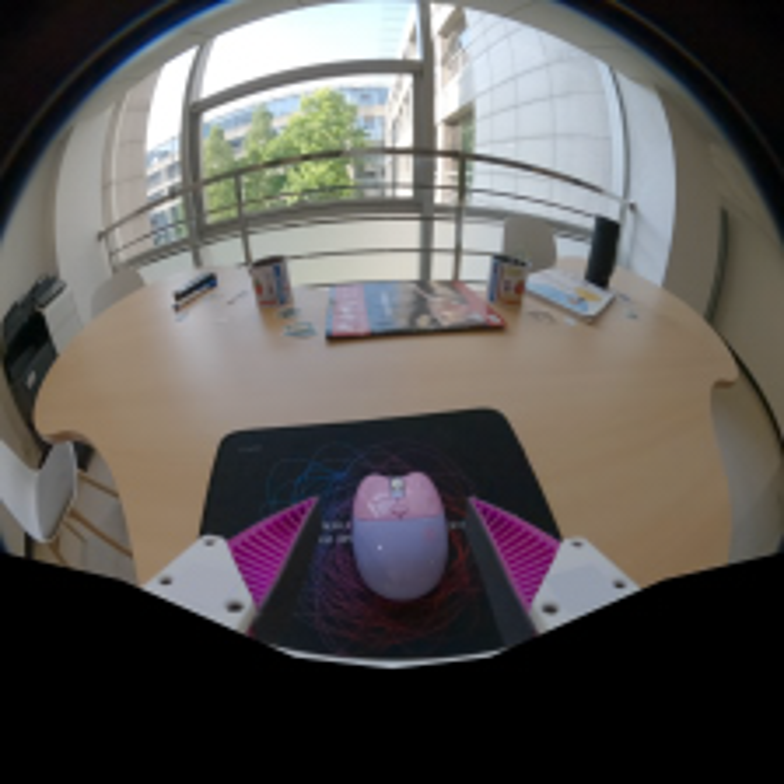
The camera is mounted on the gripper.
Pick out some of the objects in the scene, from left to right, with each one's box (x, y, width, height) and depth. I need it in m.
1. black mouse pad: [200, 410, 360, 248]; 0.169 m
2. mug: [248, 256, 46, 48]; 0.493 m
3. book: [326, 280, 178, 60]; 0.504 m
4. pink and purple computer mouse: [354, 472, 94, 130]; 0.172 m
5. white chair: [500, 214, 56, 59]; 1.255 m
6. book: [525, 270, 91, 52]; 0.595 m
7. black cylindrical speaker: [584, 217, 36, 70]; 0.654 m

